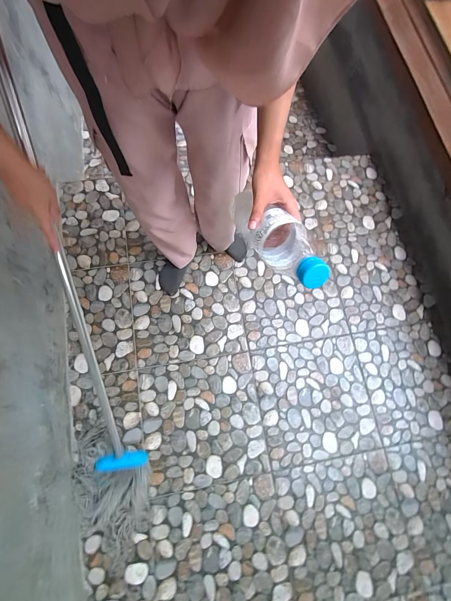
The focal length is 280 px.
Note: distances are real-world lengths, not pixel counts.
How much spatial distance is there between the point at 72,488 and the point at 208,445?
1.390ft

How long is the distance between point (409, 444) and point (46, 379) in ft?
3.897

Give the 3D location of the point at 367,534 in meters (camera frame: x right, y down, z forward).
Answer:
(0.436, 0.721, 0.848)

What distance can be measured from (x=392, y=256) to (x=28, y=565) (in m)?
1.478

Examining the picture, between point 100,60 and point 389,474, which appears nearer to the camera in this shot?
point 100,60

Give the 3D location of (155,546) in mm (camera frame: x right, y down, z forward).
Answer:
(-209, 732, 821)

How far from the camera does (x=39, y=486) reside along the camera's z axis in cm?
69.6

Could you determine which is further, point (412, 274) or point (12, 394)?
point (412, 274)

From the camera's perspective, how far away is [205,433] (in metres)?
0.918

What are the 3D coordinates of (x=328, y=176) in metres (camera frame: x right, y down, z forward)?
(0.464, -0.557, 1.242)

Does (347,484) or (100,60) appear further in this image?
(347,484)

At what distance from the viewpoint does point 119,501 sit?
828 millimetres

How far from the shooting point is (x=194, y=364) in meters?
0.982

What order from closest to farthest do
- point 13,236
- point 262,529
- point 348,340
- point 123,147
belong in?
1. point 123,147
2. point 13,236
3. point 262,529
4. point 348,340

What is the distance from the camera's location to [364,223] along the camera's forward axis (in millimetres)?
1196

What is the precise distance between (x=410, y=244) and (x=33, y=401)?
1.449 metres

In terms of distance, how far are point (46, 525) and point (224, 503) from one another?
1.580 ft

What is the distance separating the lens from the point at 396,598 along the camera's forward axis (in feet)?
2.645

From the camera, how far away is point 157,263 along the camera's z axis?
3.536 feet

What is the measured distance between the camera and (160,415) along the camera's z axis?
0.927m

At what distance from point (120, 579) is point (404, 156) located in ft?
6.004

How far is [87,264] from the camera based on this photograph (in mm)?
1048

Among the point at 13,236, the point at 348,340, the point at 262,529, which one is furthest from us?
the point at 348,340
